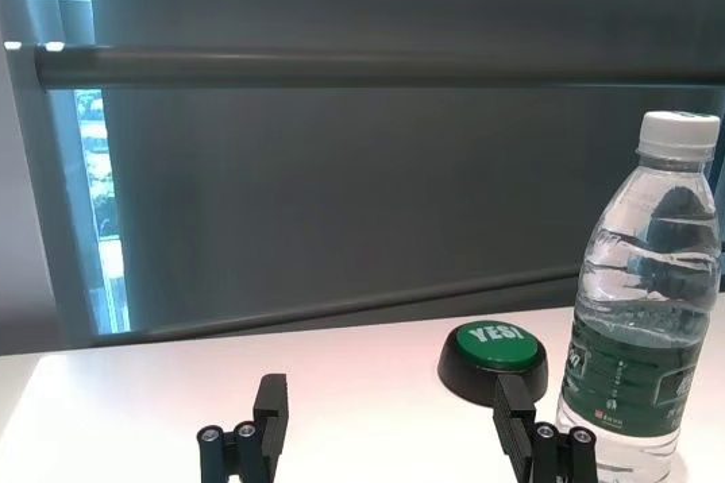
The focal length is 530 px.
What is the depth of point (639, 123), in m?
1.152
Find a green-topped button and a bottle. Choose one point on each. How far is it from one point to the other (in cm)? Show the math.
Green-topped button: pixel (484, 351), depth ≈ 40.4 cm
Bottle: pixel (648, 279), depth ≈ 24.7 cm
Difference across the image ≈ 7.7 cm
Depth difference = 40.4 - 24.7 = 15.7 cm
Distance = √(difference across the image² + depth difference²) = √(7.7² + 15.7²) = 17.5 cm
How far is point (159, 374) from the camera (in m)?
0.425
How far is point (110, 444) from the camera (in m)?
0.350
